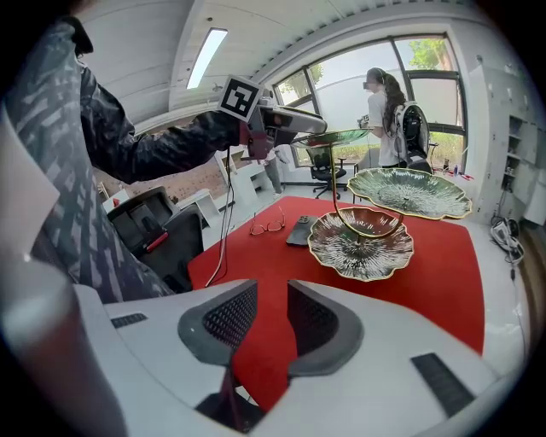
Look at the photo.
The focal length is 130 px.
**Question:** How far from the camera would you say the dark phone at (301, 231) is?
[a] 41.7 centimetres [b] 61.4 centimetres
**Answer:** a

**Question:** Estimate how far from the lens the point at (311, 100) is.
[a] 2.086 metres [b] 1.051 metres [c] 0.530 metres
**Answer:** a

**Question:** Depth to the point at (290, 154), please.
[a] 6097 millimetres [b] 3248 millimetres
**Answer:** b

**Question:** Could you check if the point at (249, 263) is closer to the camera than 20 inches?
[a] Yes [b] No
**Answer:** a

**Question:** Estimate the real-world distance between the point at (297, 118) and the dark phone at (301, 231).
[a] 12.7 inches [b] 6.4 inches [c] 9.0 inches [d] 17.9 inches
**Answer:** a

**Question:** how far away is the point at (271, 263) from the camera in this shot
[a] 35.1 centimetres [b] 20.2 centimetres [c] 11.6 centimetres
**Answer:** a

